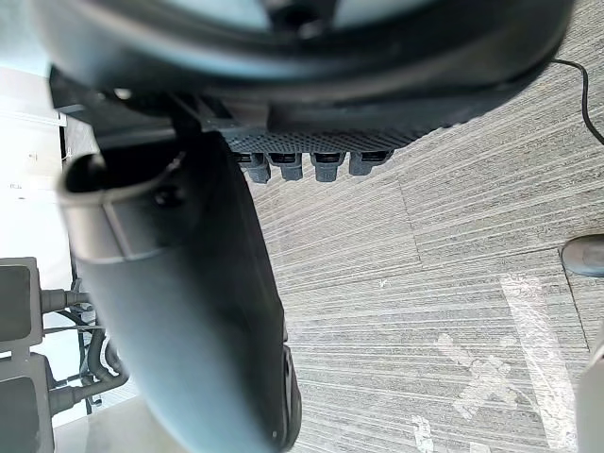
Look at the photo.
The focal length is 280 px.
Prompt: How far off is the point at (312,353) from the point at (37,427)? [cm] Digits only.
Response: 81.8

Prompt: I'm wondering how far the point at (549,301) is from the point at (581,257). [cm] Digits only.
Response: 9.4

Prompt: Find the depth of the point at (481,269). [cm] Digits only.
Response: 56.6

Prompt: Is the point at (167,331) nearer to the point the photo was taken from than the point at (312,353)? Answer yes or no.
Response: Yes.

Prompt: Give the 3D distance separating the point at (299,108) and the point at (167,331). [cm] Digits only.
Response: 4.8

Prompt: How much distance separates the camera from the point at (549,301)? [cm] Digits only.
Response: 49.8

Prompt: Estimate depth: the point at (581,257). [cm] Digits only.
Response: 45.5

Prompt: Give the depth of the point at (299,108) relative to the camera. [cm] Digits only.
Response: 5.5

